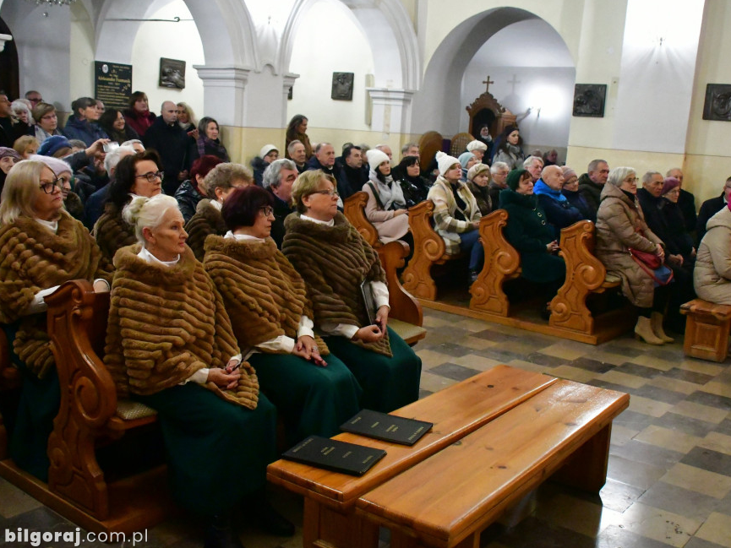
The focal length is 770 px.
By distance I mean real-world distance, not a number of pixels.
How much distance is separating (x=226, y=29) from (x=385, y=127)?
3.46 meters

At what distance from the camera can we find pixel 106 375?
9.08 ft

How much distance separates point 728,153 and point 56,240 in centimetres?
856

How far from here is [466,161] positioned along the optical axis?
344 inches

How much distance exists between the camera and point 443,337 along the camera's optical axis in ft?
19.5

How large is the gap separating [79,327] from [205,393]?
0.51 m

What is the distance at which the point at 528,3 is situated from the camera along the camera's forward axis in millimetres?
10892

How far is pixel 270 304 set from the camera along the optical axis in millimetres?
3251

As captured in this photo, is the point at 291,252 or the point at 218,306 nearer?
the point at 218,306

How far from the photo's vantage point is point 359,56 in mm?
13427

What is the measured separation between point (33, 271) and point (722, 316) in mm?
4589

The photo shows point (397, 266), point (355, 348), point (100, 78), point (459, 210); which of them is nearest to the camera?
point (355, 348)

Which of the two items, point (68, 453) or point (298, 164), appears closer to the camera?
point (68, 453)

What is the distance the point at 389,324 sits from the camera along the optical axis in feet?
14.2

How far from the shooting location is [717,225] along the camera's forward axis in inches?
220

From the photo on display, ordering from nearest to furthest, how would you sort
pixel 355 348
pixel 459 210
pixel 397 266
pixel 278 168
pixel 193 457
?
pixel 193 457, pixel 355 348, pixel 278 168, pixel 397 266, pixel 459 210

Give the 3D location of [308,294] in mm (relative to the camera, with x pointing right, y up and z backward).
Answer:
(-267, -95, -3599)

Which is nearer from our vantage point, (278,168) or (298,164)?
(278,168)

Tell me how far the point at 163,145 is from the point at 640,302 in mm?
5397

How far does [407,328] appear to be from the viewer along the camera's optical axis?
169 inches

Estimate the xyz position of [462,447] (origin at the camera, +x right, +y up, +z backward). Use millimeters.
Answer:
(343, -614, -2701)

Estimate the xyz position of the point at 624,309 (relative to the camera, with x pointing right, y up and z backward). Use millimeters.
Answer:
(2247, -308, -6628)

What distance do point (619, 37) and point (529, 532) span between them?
848 cm
